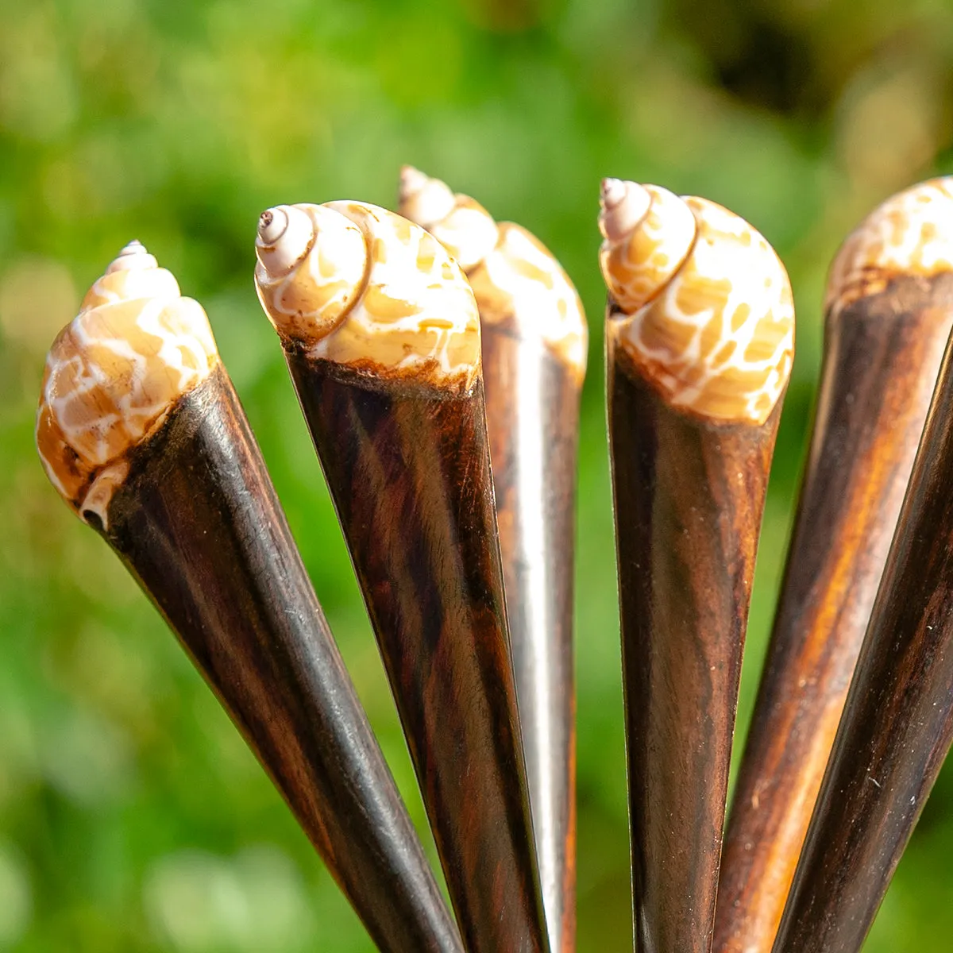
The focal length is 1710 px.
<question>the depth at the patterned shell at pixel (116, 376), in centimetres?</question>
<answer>approx. 13.6 centimetres</answer>
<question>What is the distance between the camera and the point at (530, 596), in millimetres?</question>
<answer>approx. 169 millimetres</answer>
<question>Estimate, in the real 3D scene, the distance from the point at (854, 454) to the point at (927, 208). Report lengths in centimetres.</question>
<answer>approx. 2.5 centimetres</answer>
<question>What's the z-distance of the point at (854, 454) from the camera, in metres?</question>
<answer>approx. 0.167 metres</answer>
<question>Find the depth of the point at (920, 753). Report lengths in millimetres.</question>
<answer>approx. 145 millimetres</answer>
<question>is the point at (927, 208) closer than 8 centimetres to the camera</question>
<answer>no</answer>
